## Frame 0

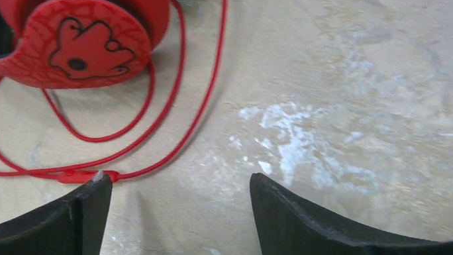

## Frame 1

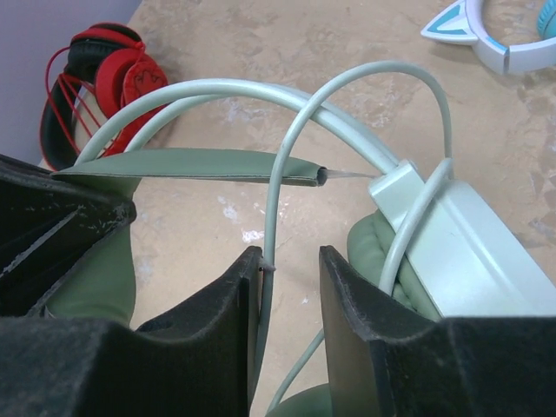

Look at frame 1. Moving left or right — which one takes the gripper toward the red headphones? left
